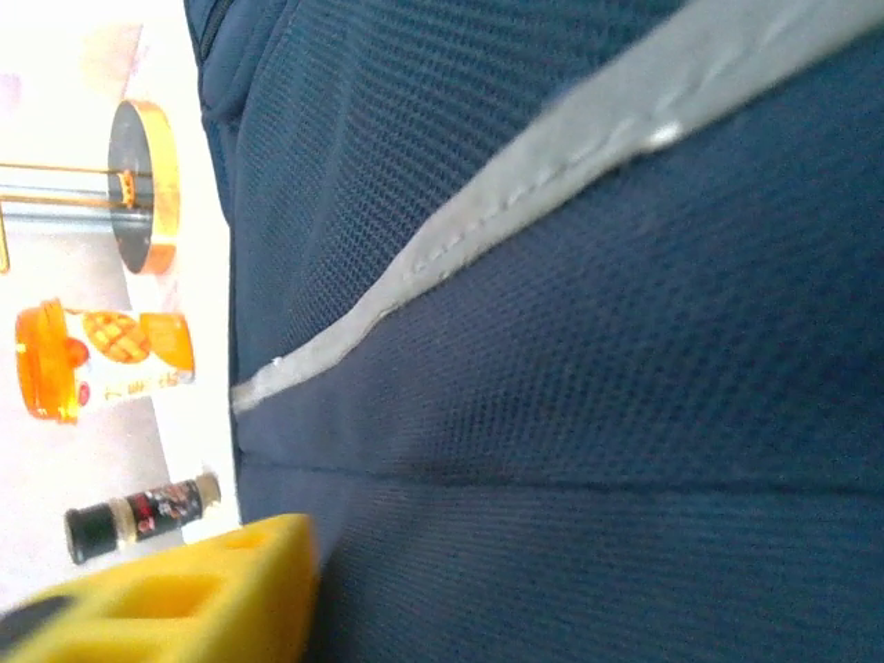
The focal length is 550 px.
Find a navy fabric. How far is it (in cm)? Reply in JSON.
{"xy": [602, 452], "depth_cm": 6.2}
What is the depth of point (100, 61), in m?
0.501
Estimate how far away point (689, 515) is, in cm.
5.5
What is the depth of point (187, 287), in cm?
46.3
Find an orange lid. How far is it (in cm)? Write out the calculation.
Position in the image: (42, 330)
Endpoints: (35, 308), (53, 419)
Apparent size = √((53 - 35)² + (419 - 308)²) = 112 px
True size ≈ 8.4 cm
Depth = focal length × true size / apparent size = 550 × 8.4 / 112 = 41.2 cm
